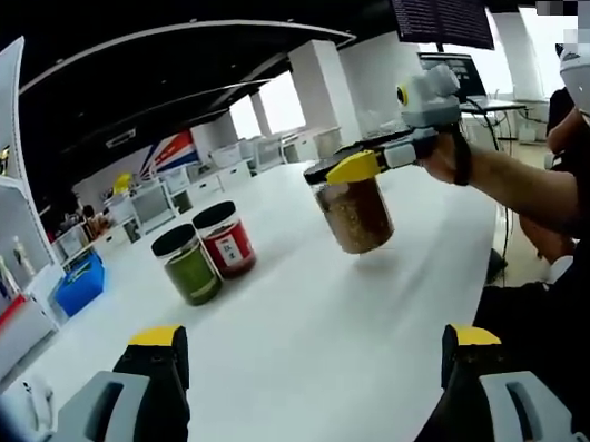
The z-distance from the camera to pixel (167, 160) is 20 feet.
The z-distance from the camera to pixel (267, 98) is 18 feet.
The z-distance from the camera to pixel (380, 88) is 14 feet.
The z-distance from the camera to pixel (136, 174) is 20 feet.
The z-distance from the camera to pixel (386, 88) is 14 feet.
distance from pixel (267, 98) to pixel (230, 367) is roughly 21 feet
